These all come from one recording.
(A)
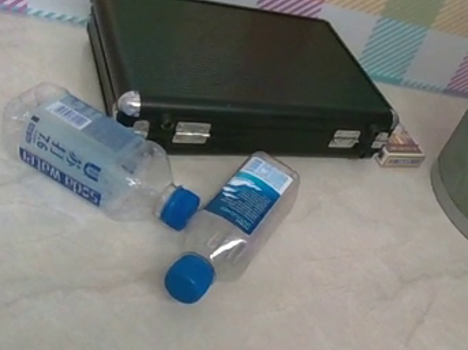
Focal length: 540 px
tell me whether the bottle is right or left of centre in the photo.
Left
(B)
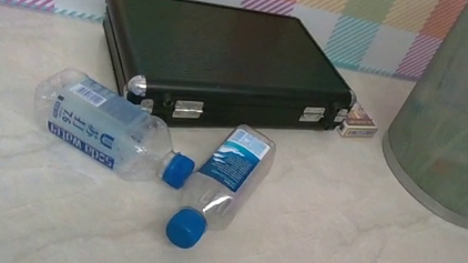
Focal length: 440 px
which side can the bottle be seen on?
Left
